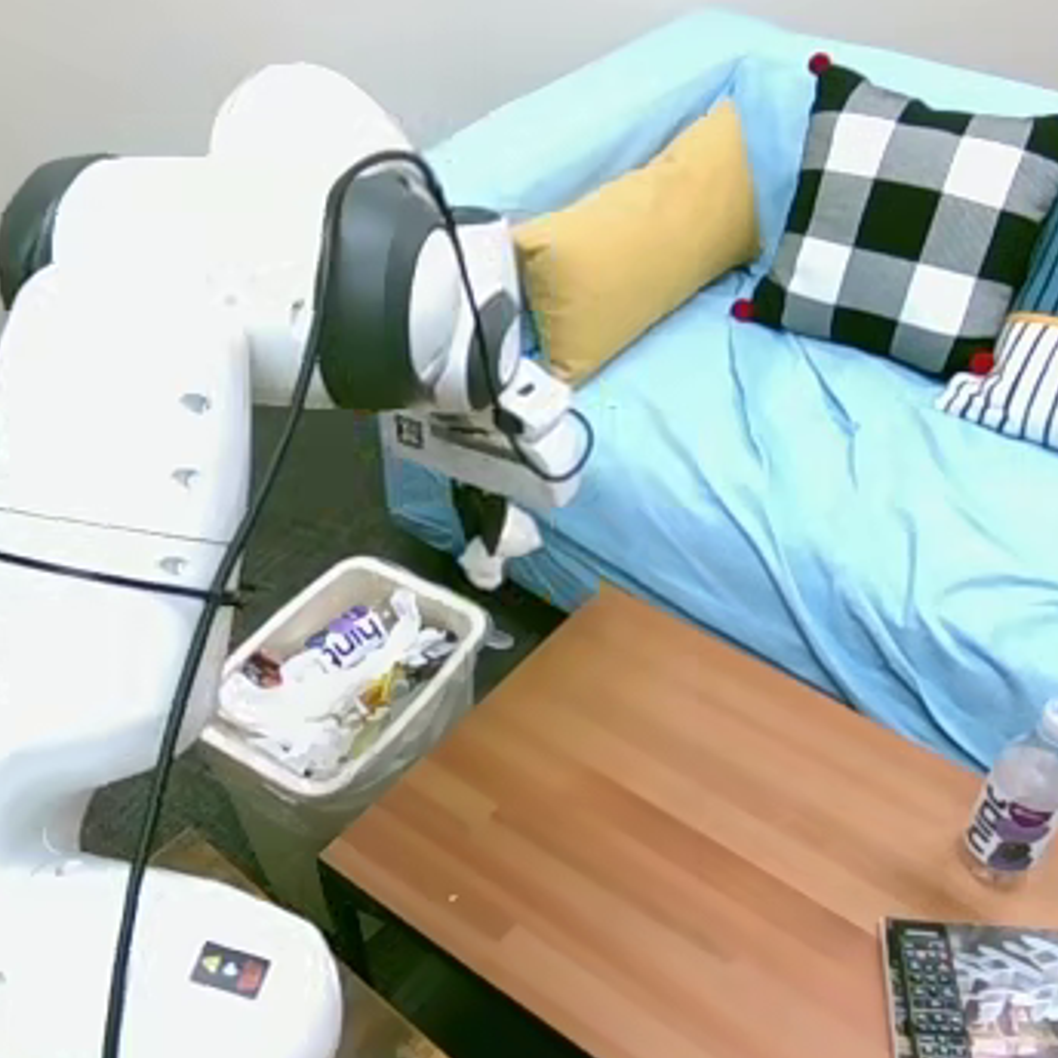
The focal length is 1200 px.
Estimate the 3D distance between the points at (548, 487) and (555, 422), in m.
0.07
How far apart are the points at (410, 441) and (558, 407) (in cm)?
18.1
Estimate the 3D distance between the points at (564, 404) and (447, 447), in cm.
13.9
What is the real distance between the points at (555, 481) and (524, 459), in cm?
3.6
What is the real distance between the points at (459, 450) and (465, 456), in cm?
0.8
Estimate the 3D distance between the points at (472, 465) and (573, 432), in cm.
11.4
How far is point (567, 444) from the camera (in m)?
1.04
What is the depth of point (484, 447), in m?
1.09
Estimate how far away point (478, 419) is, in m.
1.04
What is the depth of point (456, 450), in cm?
111.3
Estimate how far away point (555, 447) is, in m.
1.03
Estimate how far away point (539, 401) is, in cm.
102.5
